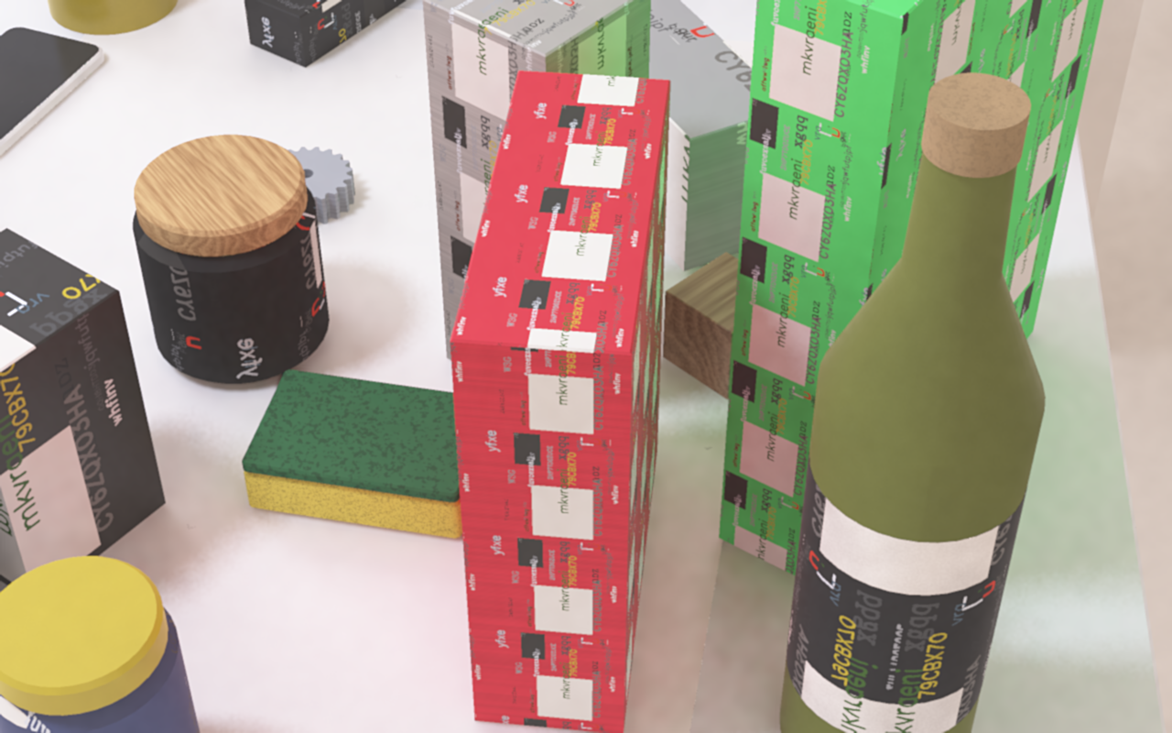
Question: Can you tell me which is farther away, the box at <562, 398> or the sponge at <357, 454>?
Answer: sponge

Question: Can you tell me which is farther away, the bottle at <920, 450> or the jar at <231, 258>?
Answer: jar

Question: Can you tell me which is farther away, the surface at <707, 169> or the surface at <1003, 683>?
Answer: surface at <707, 169>

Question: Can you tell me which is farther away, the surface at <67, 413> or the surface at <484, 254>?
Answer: surface at <67, 413>

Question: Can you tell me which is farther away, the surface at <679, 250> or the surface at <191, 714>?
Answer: surface at <679, 250>

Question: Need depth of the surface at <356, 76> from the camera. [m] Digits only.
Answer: 1.101

